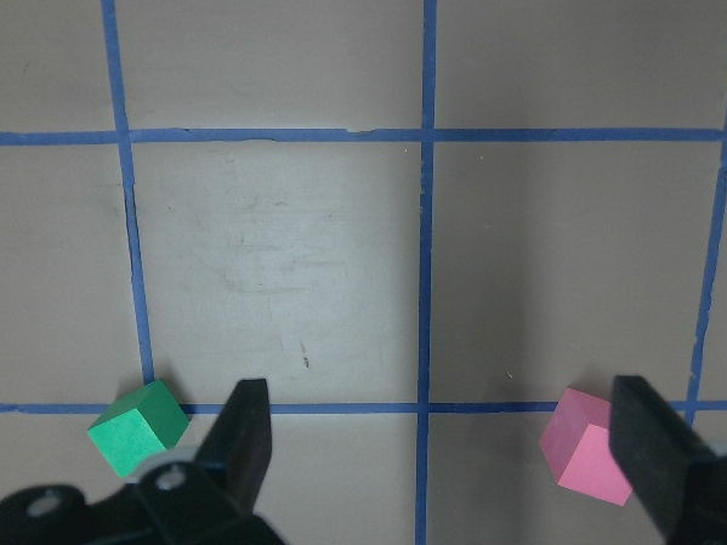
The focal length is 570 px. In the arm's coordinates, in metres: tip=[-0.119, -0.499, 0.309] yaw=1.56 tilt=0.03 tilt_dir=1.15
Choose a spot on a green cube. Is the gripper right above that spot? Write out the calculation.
Green cube: pixel (143, 423)
Going straight down, the gripper lands at: (410, 217)
Gap right in the image ≈ -0.214 m
Gap up in the image ≈ -0.154 m
Image right, in the arm's axes = (cos(yaw), sin(yaw)) = (cos(1.56), sin(1.56)) = (0.011, 1.000)
Image up, in the arm's axes = (-sin(yaw), cos(yaw)) = (-1.000, 0.011)
Move = gap right * image right + gap up * image up = -0.214 * (0.011, 1.000) + (-0.154) * (-1.000, 0.011) = (0.152, -0.216) m
New position = tip + move = (-0.119, -0.499) + (0.152, -0.216) = (0.033, -0.715) m
Distance to move = sqrt(0.152^2 + (-0.216)^2) = 0.264 m
Lined up (within 0.02 m)? 0.264 >= 0.02, so no
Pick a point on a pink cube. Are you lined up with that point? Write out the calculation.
Pink cube: pixel (575, 438)
Going straight down, the gripper lands at: (410, 217)
Gap right in the image ≈ 0.129 m
Gap up in the image ≈ -0.175 m
Image right, in the arm's axes = (cos(yaw), sin(yaw)) = (cos(1.56), sin(1.56)) = (0.011, 1.000)
Image up, in the arm's axes = (-sin(yaw), cos(yaw)) = (-1.000, 0.011)
Move = gap right * image right + gap up * image up = 0.129 * (0.011, 1.000) + (-0.175) * (-1.000, 0.011) = (0.176, 0.127) m
New position = tip + move = (-0.119, -0.499) + (0.176, 0.127) = (0.057, -0.372) m
Distance to move = sqrt(0.176^2 + 0.127^2) = 0.217 m
Lined up (within 0.02 m)? 0.217 >= 0.02, so no
